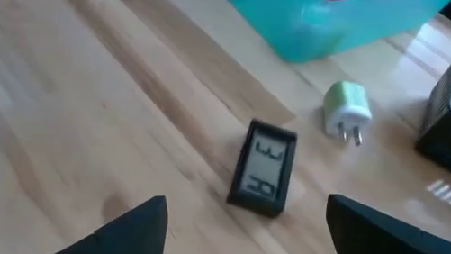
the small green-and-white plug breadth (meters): 0.039
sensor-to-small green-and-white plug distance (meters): 0.214
